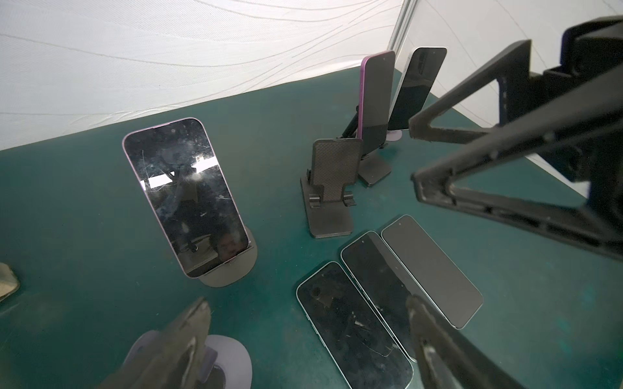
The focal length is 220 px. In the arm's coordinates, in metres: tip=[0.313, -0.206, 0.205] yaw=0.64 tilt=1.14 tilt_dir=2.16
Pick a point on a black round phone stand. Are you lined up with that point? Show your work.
Black round phone stand: pixel (233, 269)
Spot straight below the gripper: (287, 350)
Offset right in the picture ≈ -0.076 m
Offset up in the picture ≈ 0.082 m
Picture right, in the arm's axes = (cos(yaw), sin(yaw)) = (cos(0.64), sin(0.64)) = (0.802, 0.597)
Picture up, in the arm's axes = (-sin(yaw), cos(yaw)) = (-0.597, 0.802)
Move = offset right × picture right + offset up × picture up = -0.076 × (0.802, 0.597) + 0.082 × (-0.597, 0.802) = (-0.110, 0.020) m
Goal = tip + move = (0.313, -0.206) + (-0.110, 0.020) = (0.203, -0.186) m
Distance to move = √((-0.110)² + 0.020²) = 0.112 m
Lined up (within 0.02 m)? 0.112 ≥ 0.02, so no
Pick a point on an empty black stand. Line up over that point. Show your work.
Empty black stand: pixel (331, 188)
Spot straight below the gripper: (287, 350)
Offset right in the picture ≈ 0.053 m
Offset up in the picture ≈ 0.176 m
Picture right, in the arm's axes = (cos(yaw), sin(yaw)) = (cos(0.64), sin(0.64)) = (0.802, 0.597)
Picture up, in the arm's axes = (-sin(yaw), cos(yaw)) = (-0.597, 0.802)
Move = offset right × picture right + offset up × picture up = 0.053 × (0.802, 0.597) + 0.176 × (-0.597, 0.802) = (-0.063, 0.173) m
Goal = tip + move = (0.313, -0.206) + (-0.063, 0.173) = (0.250, -0.033) m
Distance to move = √((-0.063)² + 0.173²) = 0.184 m
Lined up already (within 0.02 m)? 0.184 ≥ 0.02, so no
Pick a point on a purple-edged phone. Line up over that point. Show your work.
Purple-edged phone: pixel (186, 195)
Spot straight below the gripper: (287, 350)
Offset right in the picture ≈ -0.112 m
Offset up in the picture ≈ 0.112 m
Picture right, in the arm's axes = (cos(yaw), sin(yaw)) = (cos(0.64), sin(0.64)) = (0.802, 0.597)
Picture up, in the arm's axes = (-sin(yaw), cos(yaw)) = (-0.597, 0.802)
Move = offset right × picture right + offset up × picture up = -0.112 × (0.802, 0.597) + 0.112 × (-0.597, 0.802) = (-0.157, 0.023) m
Goal = tip + move = (0.313, -0.206) + (-0.157, 0.023) = (0.156, -0.183) m
Distance to move = √((-0.157)² + 0.023²) = 0.159 m
Lined up already (within 0.02 m)? 0.159 ≥ 0.02, so no
